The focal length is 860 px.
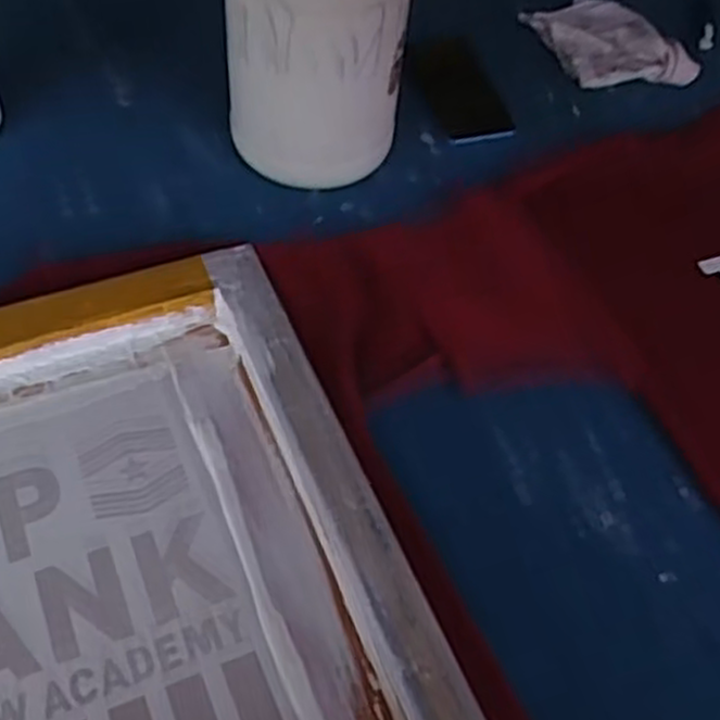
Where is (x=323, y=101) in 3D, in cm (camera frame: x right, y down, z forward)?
(-3.1, -21.5, 72.6)

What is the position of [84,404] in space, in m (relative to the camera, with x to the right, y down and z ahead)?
(-0.207, 0.033, 0.644)

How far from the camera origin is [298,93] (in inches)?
28.47

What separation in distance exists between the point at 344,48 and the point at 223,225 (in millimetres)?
181

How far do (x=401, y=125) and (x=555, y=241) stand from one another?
0.705 ft

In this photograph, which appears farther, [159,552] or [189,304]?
[189,304]

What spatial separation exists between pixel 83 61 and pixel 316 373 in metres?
0.487

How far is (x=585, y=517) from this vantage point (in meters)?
0.622

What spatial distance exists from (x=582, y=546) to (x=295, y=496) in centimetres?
20.8

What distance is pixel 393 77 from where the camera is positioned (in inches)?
29.72

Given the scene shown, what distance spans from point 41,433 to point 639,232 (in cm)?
53.5

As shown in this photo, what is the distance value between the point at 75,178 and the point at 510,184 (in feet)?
1.314

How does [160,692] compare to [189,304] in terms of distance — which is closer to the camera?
[160,692]

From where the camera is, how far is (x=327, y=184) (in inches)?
31.81

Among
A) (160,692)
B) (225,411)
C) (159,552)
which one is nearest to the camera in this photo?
(160,692)

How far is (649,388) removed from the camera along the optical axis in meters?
0.676

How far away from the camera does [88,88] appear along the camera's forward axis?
877mm

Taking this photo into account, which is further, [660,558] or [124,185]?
[124,185]

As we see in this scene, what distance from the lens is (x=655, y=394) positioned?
672mm

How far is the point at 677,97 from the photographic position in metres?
0.934

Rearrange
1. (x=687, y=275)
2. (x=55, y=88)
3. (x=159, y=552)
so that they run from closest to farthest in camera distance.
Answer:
(x=159, y=552), (x=687, y=275), (x=55, y=88)

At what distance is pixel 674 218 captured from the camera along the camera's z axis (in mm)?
794

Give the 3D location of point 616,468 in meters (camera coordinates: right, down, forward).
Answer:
(0.192, 0.082, 0.644)
